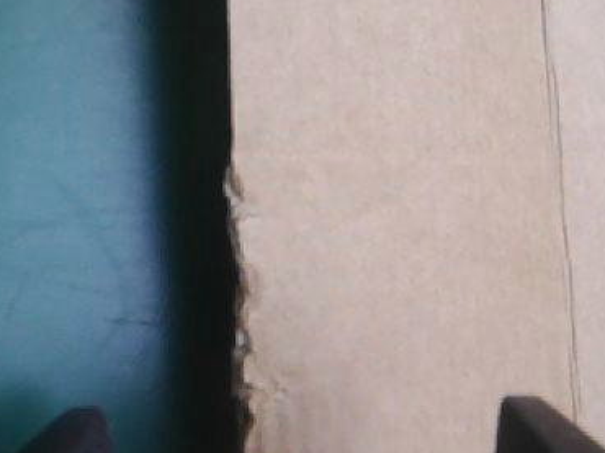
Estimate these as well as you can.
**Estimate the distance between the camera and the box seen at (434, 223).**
6.7 inches.

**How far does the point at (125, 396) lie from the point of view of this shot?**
5.5 inches.

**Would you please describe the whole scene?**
A close view shows plain brown cardboard with a ragged left edge and a thin dark line running down near its right side. To the left are a dark shadowed strip and a blue-green surface. Two dark gripper tips poke in at the bottom corners.

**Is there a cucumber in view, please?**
No, there isn't one.

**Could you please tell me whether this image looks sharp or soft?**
Somewhat soft and grainy.

